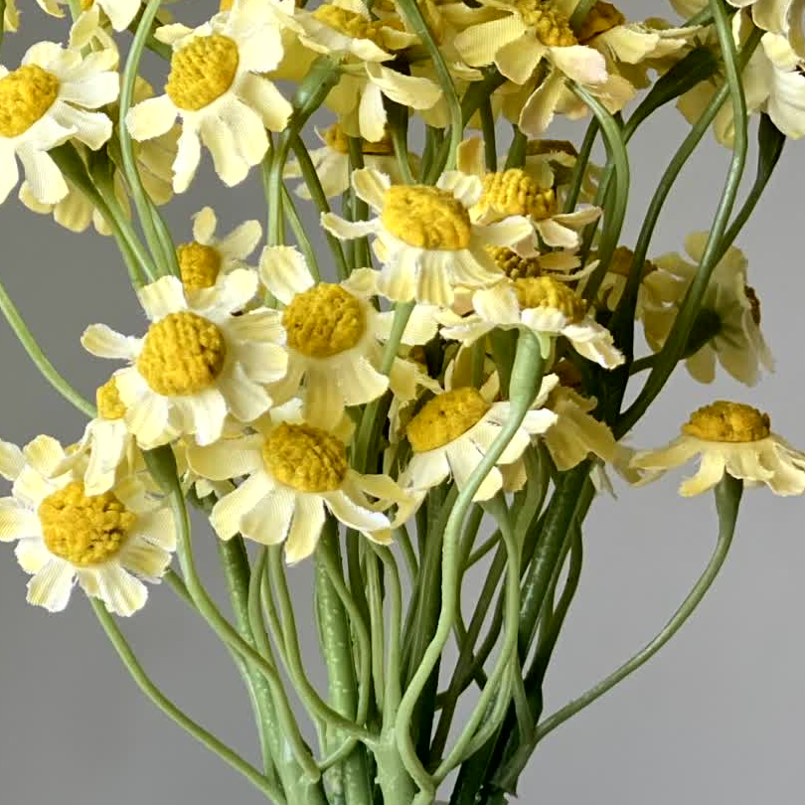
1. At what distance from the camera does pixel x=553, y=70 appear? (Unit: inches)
Around 20.7 in
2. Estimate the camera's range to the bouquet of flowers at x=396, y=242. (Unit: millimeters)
Around 493 mm
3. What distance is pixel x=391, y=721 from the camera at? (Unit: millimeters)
Around 514 mm
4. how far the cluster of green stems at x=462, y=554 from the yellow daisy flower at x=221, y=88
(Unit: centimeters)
Around 8.2 cm
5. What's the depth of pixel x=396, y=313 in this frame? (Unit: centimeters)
Around 50.1 cm
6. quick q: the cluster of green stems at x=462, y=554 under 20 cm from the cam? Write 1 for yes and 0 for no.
0
